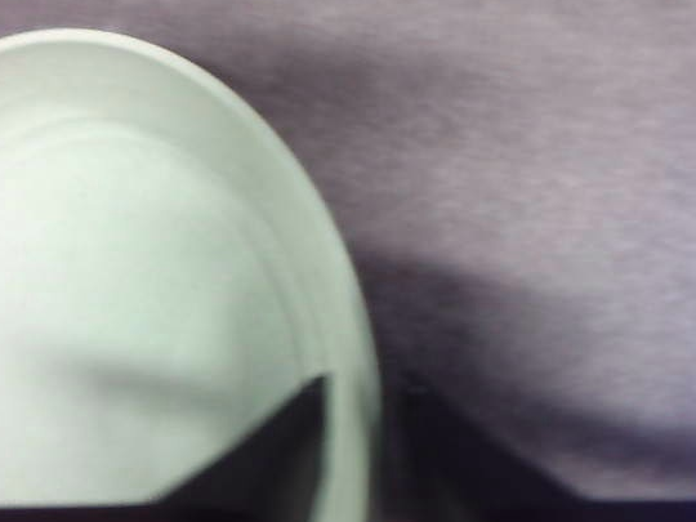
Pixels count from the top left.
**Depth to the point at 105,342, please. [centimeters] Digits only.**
16.4

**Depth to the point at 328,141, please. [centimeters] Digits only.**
15.5

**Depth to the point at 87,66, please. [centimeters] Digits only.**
15.4

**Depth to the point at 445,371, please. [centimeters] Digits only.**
14.0

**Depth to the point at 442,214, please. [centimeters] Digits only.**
14.3

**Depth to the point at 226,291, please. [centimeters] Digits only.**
15.3

